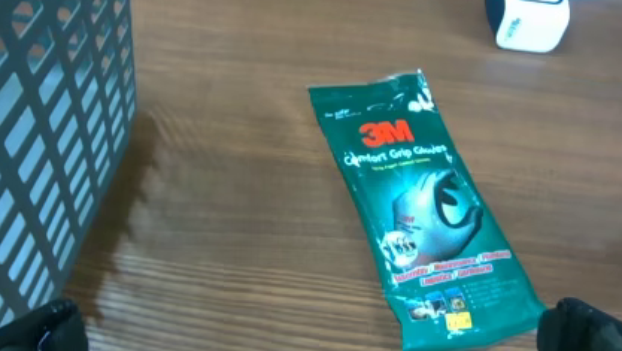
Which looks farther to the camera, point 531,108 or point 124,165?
point 531,108

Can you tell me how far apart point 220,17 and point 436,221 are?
36.9 centimetres

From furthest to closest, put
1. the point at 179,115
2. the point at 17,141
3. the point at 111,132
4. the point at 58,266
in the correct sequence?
the point at 179,115 > the point at 111,132 > the point at 58,266 > the point at 17,141

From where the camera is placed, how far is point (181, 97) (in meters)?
0.514

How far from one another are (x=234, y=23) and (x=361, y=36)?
16.1cm

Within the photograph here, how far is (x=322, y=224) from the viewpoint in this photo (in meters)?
0.445

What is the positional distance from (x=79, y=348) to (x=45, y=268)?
0.830 feet

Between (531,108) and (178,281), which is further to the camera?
(531,108)

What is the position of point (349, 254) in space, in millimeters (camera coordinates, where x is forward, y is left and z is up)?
(430, -34, -69)

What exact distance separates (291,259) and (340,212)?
0.067 meters

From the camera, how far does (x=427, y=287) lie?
15.58 inches

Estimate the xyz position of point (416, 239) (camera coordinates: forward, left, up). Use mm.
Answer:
(424, -93, -56)

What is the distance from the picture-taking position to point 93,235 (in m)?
0.412

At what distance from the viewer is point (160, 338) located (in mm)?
371

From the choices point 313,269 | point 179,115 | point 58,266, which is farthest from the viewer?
point 179,115

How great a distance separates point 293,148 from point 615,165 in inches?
14.30

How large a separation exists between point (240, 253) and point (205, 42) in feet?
0.909

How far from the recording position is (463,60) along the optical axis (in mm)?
610

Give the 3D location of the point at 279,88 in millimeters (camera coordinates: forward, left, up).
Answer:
(539, 35, 97)

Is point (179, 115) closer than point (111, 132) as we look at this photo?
No

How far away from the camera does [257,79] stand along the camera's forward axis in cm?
54.3

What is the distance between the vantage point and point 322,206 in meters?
0.456

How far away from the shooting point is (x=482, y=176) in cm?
50.1
